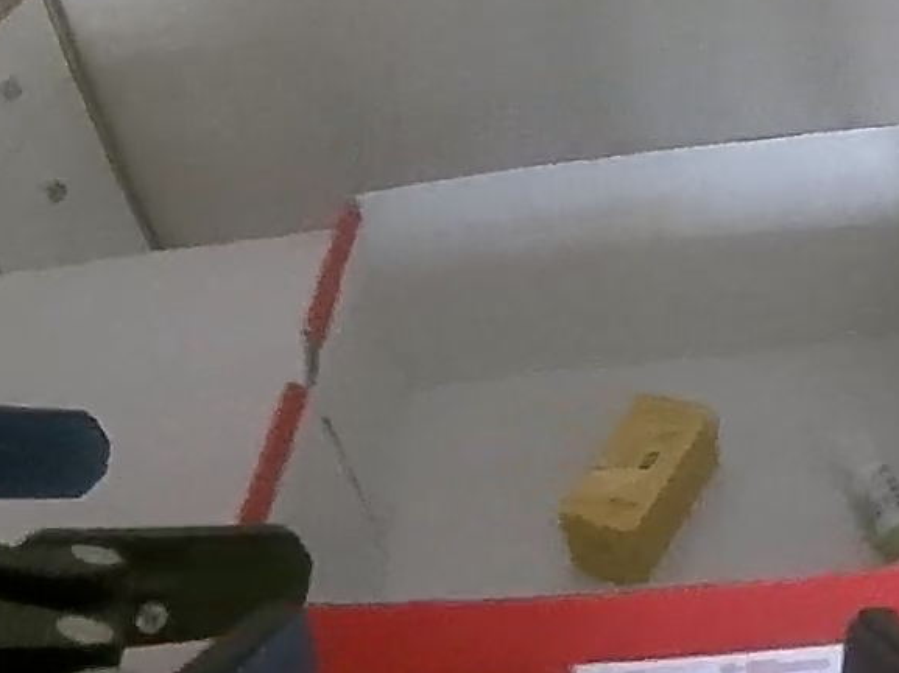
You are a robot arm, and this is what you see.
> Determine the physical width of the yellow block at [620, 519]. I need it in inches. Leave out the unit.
1.6
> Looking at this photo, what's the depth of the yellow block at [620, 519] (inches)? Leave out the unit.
16.5
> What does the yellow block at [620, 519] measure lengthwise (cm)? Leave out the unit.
7.8
